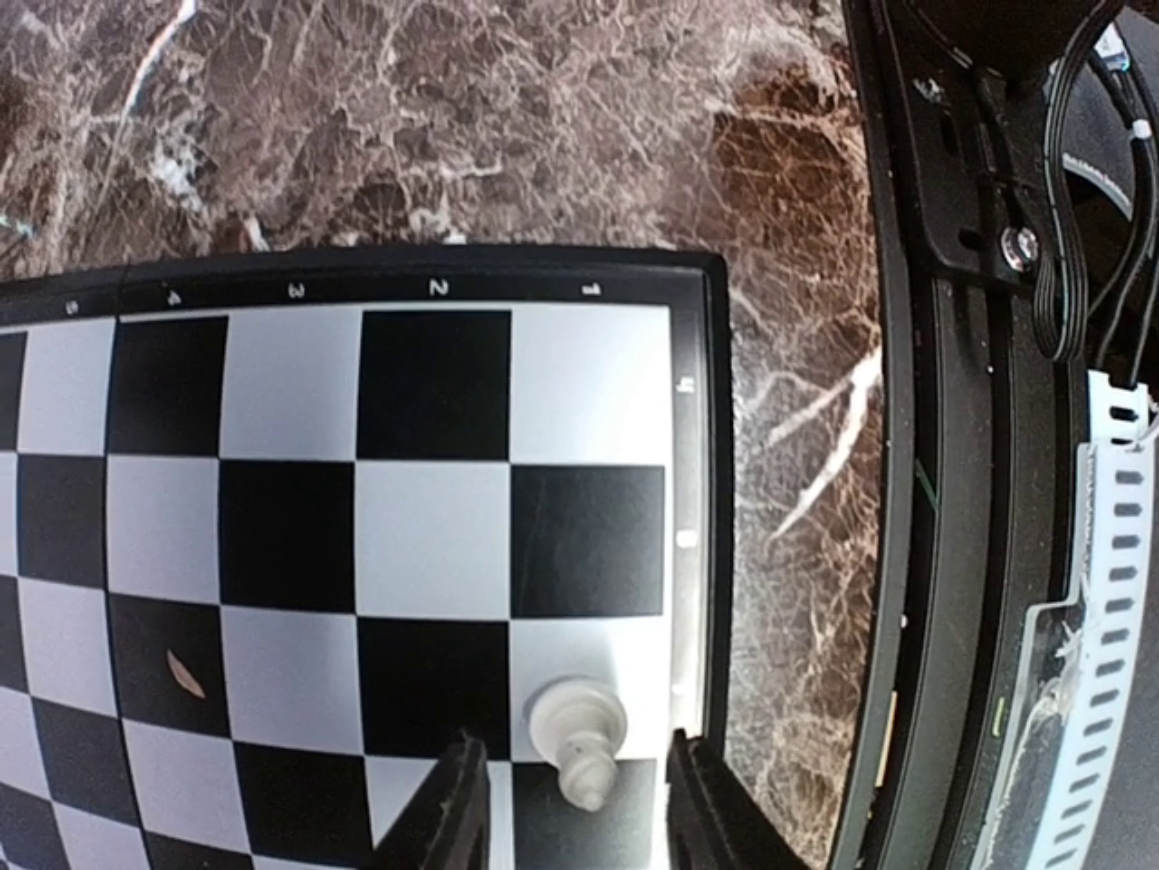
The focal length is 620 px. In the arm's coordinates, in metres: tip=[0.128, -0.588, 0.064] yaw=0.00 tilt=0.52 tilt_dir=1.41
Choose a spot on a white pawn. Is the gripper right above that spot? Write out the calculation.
White pawn: at (576, 727)
Going straight down, the gripper lands at: (578, 767)
Gap right in the image: about 0.000 m
Gap up in the image: about 0.003 m
Image right, in the arm's axes = (cos(yaw), sin(yaw)) = (cos(0.00), sin(0.00)) = (1.000, 0.000)
Image up, in the arm's axes = (-sin(yaw), cos(yaw)) = (0.000, 1.000)
Move = gap right * image right + gap up * image up = 0.000 * (1.000, 0.000) + 0.003 * (0.000, 1.000) = (0.000, 0.003) m
Target = tip + move = (0.128, -0.588) + (0.000, 0.003) = (0.128, -0.585) m
Length of the move = sqrt(0.000^2 + 0.003^2) = 0.003 m
Lined up (within 0.02 m)? 0.003 < 0.02, so yes
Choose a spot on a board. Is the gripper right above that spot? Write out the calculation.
Board: at (437, 472)
Going straight down, the gripper lands at: (578, 767)
Gap right in the image: about -0.025 m
Gap up in the image: about 0.051 m
Image right, in the arm's axes = (cos(yaw), sin(yaw)) = (cos(0.00), sin(0.00)) = (1.000, 0.000)
Image up, in the arm's axes = (-sin(yaw), cos(yaw)) = (0.000, 1.000)
Move = gap right * image right + gap up * image up = -0.025 * (1.000, 0.000) + 0.051 * (0.000, 1.000) = (-0.025, 0.051) m
Target = tip + move = (0.128, -0.588) + (-0.025, 0.051) = (0.103, -0.537) m
Length of the move = sqrt((-0.025)^2 + 0.051^2) = 0.057 m
Lined up (within 0.02 m)? 0.057 >= 0.02, so no
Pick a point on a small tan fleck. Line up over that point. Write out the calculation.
Small tan fleck: at (187, 676)
Going straight down, the gripper lands at: (578, 767)
Gap right in the image: about -0.085 m
Gap up in the image: about 0.005 m
Image right, in the arm's axes = (cos(yaw), sin(yaw)) = (cos(0.00), sin(0.00)) = (1.000, 0.000)
Image up, in the arm's axes = (-sin(yaw), cos(yaw)) = (0.000, 1.000)
Move = gap right * image right + gap up * image up = -0.085 * (1.000, 0.000) + 0.005 * (0.000, 1.000) = (-0.085, 0.005) m
Target = tip + move = (0.128, -0.588) + (-0.085, 0.005) = (0.043, -0.583) m
Length of the move = sqrt((-0.085)^2 + 0.005^2) = 0.085 m
Lined up before the move (within 0.02 m)? 0.085 >= 0.02, so no
